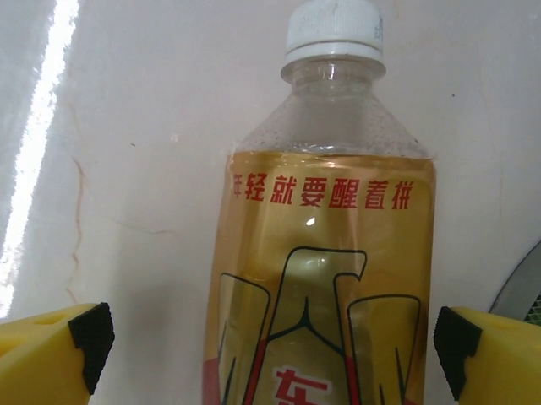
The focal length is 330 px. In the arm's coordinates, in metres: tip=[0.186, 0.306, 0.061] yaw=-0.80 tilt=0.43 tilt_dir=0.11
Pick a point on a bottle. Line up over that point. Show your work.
Bottle: at (318, 301)
Spot straight below the gripper: (273, 321)
Error right in the image ≈ 0.006 m
Error up in the image ≈ 0.012 m
Image right, in the arm's axes = (cos(yaw), sin(yaw)) = (cos(-0.80), sin(-0.80)) = (0.697, -0.717)
Image up, in the arm's axes = (-sin(yaw), cos(yaw)) = (0.717, 0.697)
Move = error right × image right + error up × image up = 0.006 × (0.697, -0.717) + 0.012 × (0.717, 0.697) = (0.013, 0.004) m
Goal = tip + move = (0.186, 0.306) + (0.013, 0.004) = (0.199, 0.310) m
Distance to move = √(0.013² + 0.004²) = 0.014 m
Already lined up (within 0.02 m)? 0.014 < 0.02, so yes
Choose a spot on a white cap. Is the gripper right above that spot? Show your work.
White cap: at (325, 27)
Spot straight below the gripper: (273, 321)
Error right in the image ≈ 0.016 m
Error up in the image ≈ 0.082 m
Image right, in the arm's axes = (cos(yaw), sin(yaw)) = (cos(-0.80), sin(-0.80)) = (0.697, -0.717)
Image up, in the arm's axes = (-sin(yaw), cos(yaw)) = (0.717, 0.697)
Move = error right × image right + error up × image up = 0.016 × (0.697, -0.717) + 0.082 × (0.717, 0.697) = (0.070, 0.046) m
Goal = tip + move = (0.186, 0.306) + (0.070, 0.046) = (0.256, 0.352) m
Distance to move = √(0.070² + 0.046²) = 0.084 m
Lined up (within 0.02 m)? 0.084 ≥ 0.02, so no
